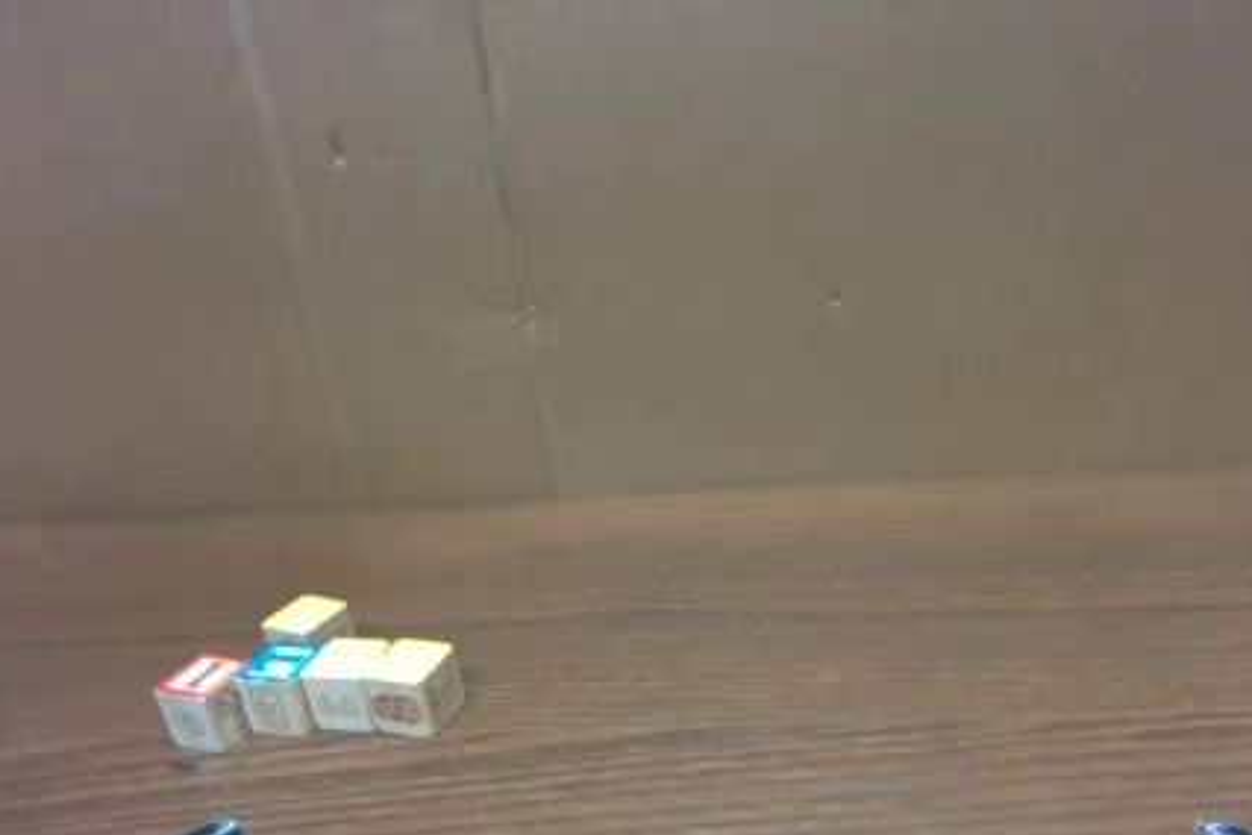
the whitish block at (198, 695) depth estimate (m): 0.413
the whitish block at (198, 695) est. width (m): 0.034
